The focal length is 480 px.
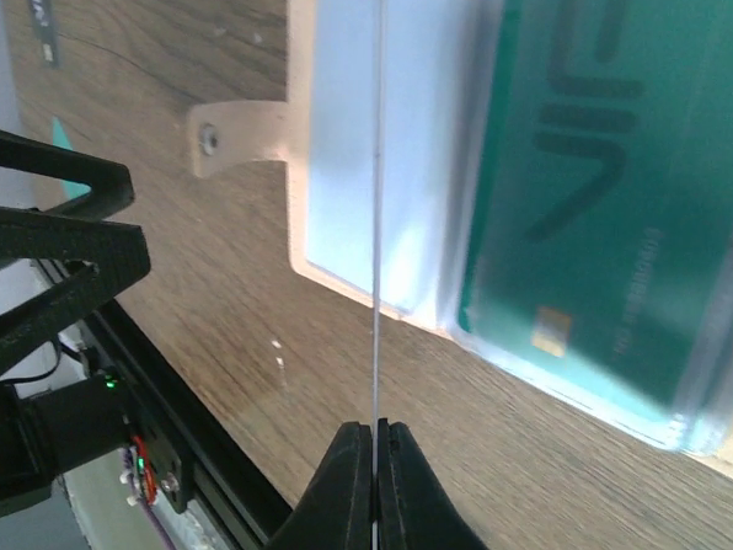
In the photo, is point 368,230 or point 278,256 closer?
point 368,230

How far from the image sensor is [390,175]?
0.144 m

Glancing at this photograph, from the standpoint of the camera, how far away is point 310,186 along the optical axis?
0.563 feet

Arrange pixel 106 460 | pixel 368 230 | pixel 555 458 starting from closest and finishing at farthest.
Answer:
pixel 555 458
pixel 368 230
pixel 106 460

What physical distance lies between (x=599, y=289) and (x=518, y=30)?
5.8 centimetres

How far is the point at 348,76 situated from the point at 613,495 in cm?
13.9

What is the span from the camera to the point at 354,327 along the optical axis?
0.597 ft

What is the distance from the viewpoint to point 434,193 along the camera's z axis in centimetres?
13.3

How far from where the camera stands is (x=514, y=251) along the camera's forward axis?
0.114 m

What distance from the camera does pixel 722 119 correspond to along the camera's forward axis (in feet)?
0.268

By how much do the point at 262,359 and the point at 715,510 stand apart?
18.3cm

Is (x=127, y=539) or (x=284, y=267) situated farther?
(x=127, y=539)

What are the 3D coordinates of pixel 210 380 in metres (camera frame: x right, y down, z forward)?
(-0.093, 0.063, 0.286)

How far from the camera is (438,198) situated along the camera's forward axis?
0.436ft

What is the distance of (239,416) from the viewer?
271 millimetres

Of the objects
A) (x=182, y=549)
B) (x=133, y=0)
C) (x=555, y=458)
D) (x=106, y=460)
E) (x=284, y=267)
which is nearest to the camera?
(x=555, y=458)

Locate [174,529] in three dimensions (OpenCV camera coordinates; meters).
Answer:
(-0.161, 0.213, 0.397)

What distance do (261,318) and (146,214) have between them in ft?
0.406

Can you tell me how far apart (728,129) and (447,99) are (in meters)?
0.062

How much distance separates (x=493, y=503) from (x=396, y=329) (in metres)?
0.064

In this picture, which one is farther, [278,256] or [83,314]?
[278,256]

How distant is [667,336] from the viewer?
9.4cm

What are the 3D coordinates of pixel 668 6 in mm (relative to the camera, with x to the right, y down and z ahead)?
(53, -47, 83)
